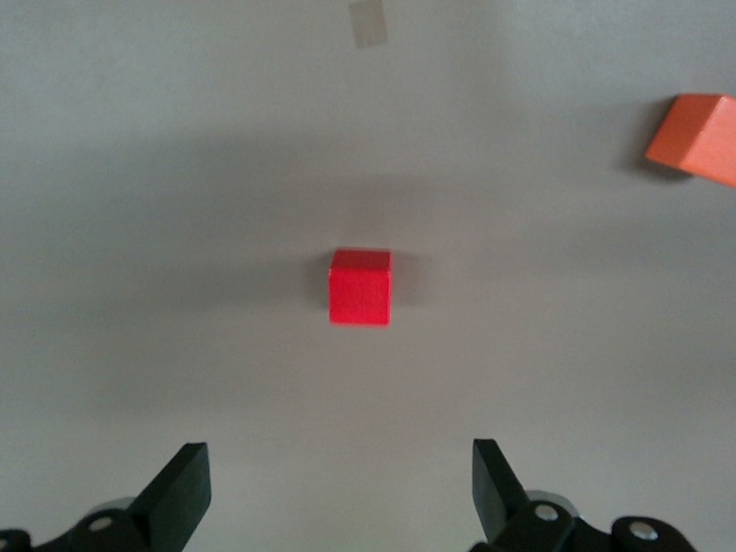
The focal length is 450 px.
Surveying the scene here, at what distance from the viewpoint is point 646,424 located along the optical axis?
0.45 metres

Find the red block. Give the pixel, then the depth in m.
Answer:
(360, 286), 0.349 m

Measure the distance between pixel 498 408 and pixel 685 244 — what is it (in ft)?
0.74

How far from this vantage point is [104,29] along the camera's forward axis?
0.32 metres

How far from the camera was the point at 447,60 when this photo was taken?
1.057ft

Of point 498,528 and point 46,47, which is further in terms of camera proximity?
point 46,47

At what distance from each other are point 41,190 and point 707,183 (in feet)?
1.79

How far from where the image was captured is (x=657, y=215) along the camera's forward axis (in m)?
0.36

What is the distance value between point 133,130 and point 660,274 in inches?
17.92

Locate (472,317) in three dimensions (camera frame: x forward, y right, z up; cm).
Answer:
(40.8, 9.2, -3.4)

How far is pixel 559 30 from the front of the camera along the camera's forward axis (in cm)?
31.2

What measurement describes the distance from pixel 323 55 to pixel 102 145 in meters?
0.19

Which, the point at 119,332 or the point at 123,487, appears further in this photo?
the point at 123,487

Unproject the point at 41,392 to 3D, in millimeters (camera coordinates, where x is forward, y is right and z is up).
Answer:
(461, -345, -117)

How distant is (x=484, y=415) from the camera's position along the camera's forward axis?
454 mm

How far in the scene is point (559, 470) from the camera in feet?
1.58

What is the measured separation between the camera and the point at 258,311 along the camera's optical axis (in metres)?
0.41

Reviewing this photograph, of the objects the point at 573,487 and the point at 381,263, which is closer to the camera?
the point at 381,263
